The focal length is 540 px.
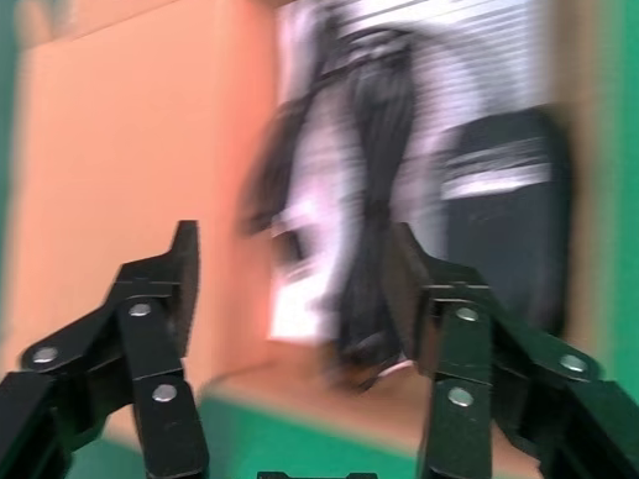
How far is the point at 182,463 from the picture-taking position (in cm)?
7.9

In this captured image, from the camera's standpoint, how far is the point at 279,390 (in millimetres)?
298

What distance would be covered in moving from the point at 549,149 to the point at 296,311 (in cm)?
15.6

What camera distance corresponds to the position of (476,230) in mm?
242

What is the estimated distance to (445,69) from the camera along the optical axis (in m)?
0.264

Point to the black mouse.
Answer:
[509,212]

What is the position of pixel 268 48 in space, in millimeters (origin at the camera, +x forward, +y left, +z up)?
(320, 31, 115)

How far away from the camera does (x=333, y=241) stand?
29.5cm

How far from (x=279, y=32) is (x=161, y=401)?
0.282 metres

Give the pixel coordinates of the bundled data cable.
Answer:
(372, 172)

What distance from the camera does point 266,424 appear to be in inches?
12.89

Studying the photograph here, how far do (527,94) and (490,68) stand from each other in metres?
0.021

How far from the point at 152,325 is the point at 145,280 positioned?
0.019 m

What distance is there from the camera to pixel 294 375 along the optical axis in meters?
0.308

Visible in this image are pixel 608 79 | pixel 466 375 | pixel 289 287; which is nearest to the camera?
pixel 466 375

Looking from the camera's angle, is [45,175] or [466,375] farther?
[45,175]

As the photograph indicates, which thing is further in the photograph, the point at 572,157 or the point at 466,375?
the point at 572,157

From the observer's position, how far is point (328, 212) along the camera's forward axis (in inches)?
11.67

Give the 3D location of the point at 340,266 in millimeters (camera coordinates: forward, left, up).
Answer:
(293, -10, -14)
